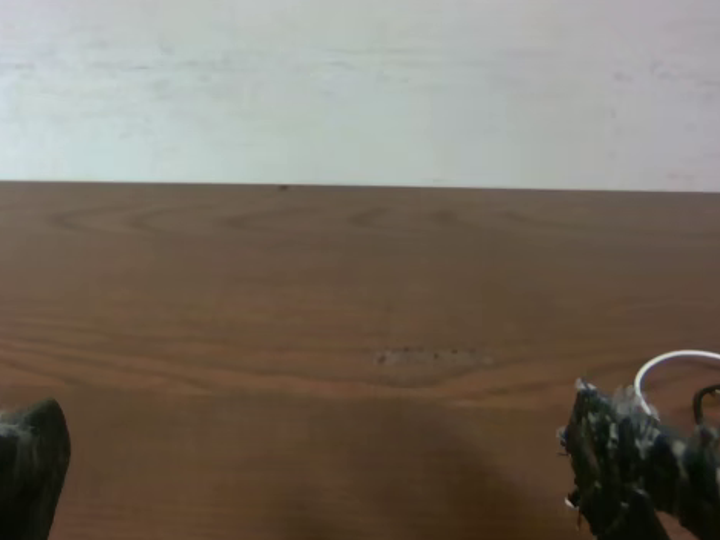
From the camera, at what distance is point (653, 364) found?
359 mm

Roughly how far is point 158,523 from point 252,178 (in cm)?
43.4

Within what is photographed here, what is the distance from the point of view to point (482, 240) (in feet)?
1.63

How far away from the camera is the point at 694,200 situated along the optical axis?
59.3 centimetres

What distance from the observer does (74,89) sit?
21.27 inches

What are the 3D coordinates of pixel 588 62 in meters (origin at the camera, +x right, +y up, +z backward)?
(0.238, 0.219, -0.549)

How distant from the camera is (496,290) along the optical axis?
0.43m

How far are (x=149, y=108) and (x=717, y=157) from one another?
65.0 cm

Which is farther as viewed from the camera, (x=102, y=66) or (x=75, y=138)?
(x=75, y=138)

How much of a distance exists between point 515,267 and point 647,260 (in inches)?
4.90

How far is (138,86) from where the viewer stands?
1.776 feet

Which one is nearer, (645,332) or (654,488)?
(654,488)

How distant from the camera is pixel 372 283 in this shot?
428mm

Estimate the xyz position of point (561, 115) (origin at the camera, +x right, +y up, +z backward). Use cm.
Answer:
(22.0, 17.1, -57.6)

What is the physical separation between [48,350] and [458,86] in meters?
0.47

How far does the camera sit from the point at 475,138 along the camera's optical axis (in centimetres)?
58.6

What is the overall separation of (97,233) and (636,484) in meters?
0.51

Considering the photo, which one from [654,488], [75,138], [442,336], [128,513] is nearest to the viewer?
[654,488]

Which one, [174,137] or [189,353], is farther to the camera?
[174,137]

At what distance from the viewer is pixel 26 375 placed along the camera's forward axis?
12.40 inches

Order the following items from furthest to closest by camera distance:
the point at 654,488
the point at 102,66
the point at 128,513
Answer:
1. the point at 102,66
2. the point at 128,513
3. the point at 654,488

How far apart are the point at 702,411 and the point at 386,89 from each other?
40.8 cm

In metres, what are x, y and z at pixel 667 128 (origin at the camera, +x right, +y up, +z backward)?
(0.336, 0.157, -0.586)
